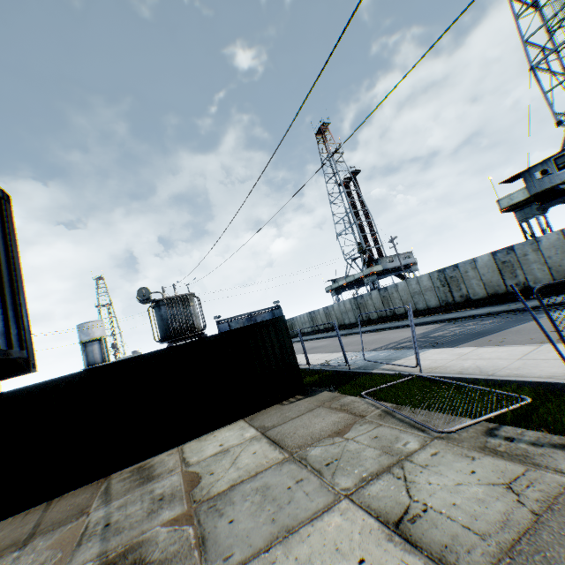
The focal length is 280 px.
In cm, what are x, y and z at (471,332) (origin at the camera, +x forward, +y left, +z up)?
(1358, -910, -240)

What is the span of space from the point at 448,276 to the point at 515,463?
66.9ft

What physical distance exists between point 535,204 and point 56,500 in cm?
2916

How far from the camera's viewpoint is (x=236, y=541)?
12.7ft

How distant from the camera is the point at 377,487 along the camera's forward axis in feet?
13.6

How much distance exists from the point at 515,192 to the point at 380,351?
16002mm

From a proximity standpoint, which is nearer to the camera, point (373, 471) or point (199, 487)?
point (373, 471)

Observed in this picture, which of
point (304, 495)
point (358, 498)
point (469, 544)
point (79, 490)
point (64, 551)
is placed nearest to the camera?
point (469, 544)

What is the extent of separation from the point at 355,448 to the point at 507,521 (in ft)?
8.85

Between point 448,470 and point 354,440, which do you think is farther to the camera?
point 354,440

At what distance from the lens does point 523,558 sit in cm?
259

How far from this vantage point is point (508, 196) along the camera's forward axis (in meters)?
20.2

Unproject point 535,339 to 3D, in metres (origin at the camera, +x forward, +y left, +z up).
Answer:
(9.62, -8.61, -1.94)

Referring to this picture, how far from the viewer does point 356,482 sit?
4402 millimetres

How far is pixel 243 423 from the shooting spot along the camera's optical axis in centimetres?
909

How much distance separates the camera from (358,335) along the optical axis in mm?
26438

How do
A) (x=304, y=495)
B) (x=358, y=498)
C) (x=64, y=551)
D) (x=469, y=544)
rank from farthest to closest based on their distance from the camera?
(x=64, y=551), (x=304, y=495), (x=358, y=498), (x=469, y=544)

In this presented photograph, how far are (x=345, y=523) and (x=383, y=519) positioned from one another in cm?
48

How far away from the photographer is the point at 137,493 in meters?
6.23

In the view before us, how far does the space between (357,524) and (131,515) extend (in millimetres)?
4464

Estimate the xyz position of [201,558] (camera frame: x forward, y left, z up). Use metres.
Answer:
(3.76, 1.07, -3.67)

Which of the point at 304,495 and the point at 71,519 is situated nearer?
the point at 304,495

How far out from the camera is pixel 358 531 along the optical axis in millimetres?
3438
